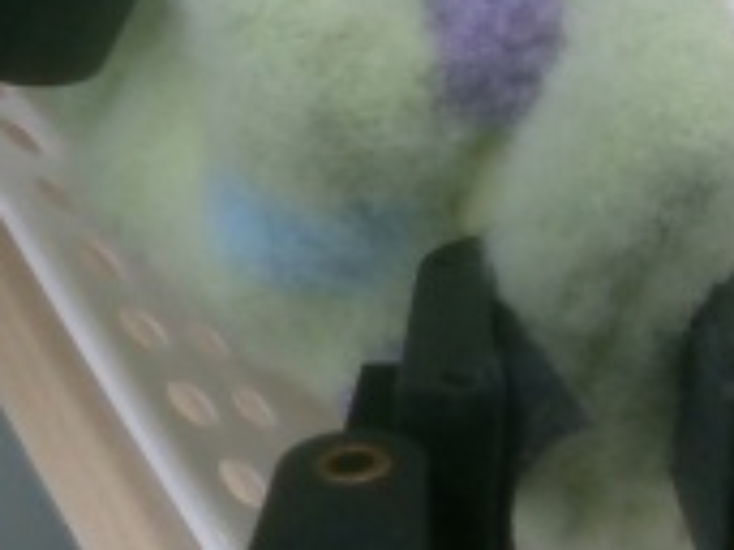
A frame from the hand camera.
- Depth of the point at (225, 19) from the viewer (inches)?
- 4.1 inches.
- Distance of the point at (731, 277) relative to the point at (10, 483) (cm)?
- 7.9 centimetres.
